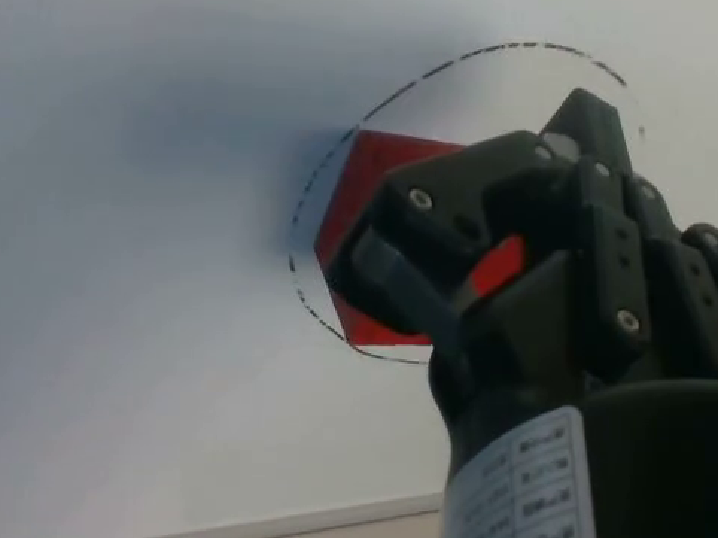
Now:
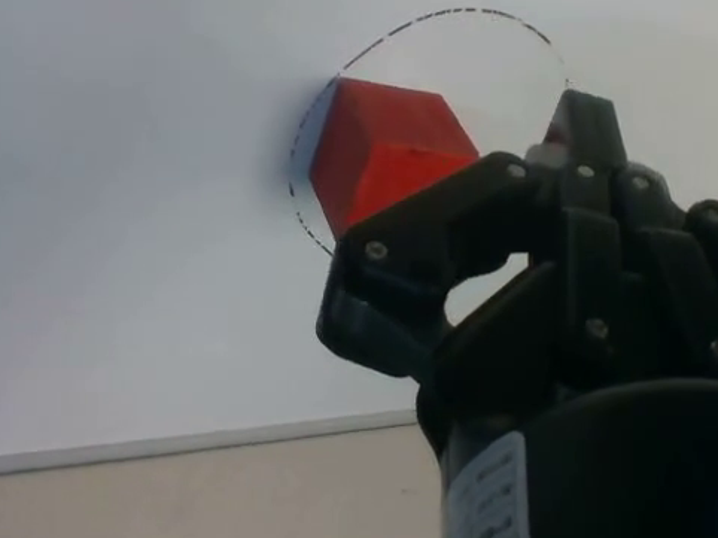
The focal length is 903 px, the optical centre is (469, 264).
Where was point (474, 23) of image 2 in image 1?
[532, 60]
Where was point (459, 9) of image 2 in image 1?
[516, 44]
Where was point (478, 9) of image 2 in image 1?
[540, 44]
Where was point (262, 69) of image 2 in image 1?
[259, 120]
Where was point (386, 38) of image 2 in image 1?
[419, 81]
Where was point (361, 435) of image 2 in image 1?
[366, 523]
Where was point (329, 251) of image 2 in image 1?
[337, 330]
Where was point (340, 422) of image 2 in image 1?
[343, 512]
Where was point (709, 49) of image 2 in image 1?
out of view
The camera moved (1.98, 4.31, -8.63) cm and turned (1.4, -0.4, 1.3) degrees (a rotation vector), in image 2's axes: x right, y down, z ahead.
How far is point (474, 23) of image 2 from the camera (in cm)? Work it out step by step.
In image 1: (532, 60)
Lens distortion: small
Corrected for the turn = (532, 60) rotated by (-1.4, 0.4, -1.3) degrees = (534, 82)
Disparity in x = 534 - 474 = 60 px
Pixels from centre = 534 - 469 = 65 px
Depth = (focal length * move right - pixels from centre * move ahead) / disparity = (903 * 1.98 - 65 * (-8.63)) / 60 = (1787.94 - (-560.95)) / 60 = 2348.89 / 60 = 39.1 cm
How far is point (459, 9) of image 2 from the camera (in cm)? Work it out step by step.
In image 1: (516, 44)
Lens distortion: small
Corrected for the turn = (516, 44) rotated by (-1.4, 0.4, -1.3) degrees = (517, 66)
Disparity in x = 517 - 459 = 58 px
Pixels from centre = 517 - 469 = 48 px
Depth = (focal length * move right - pixels from centre * move ahead) / disparity = (903 * 1.98 - 48 * (-8.63)) / 58 = (1787.94 - (-414.24)) / 58 = 2202.18 / 58 = 38.0 cm
